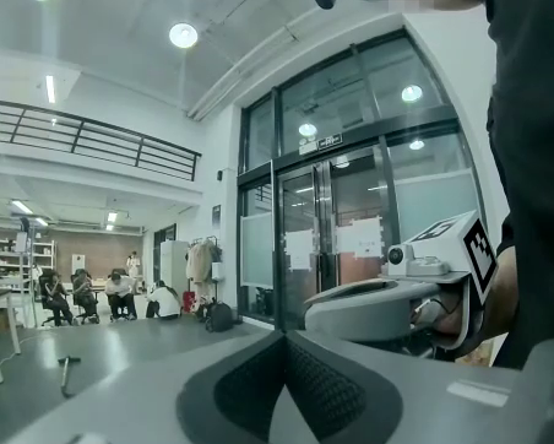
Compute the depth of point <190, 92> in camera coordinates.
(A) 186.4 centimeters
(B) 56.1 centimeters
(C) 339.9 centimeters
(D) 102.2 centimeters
(C) 339.9 centimeters
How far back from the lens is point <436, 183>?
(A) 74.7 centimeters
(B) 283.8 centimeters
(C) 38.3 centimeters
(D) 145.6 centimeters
(D) 145.6 centimeters
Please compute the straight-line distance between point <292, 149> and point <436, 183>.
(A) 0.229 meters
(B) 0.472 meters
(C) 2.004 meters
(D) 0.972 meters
(C) 2.004 meters
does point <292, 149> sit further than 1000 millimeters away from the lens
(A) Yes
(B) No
(A) Yes
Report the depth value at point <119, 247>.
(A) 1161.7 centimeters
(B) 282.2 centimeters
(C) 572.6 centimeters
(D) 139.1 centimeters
(C) 572.6 centimeters
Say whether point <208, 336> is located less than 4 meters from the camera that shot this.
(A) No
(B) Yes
(B) Yes
